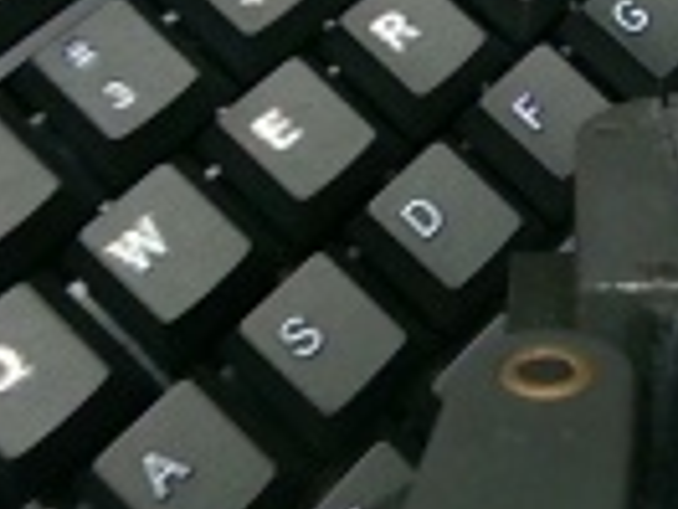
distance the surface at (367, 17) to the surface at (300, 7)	0.3 inches.
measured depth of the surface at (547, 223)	5.2 inches.
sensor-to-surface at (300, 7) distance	5.3 inches.
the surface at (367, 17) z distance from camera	5.3 inches.
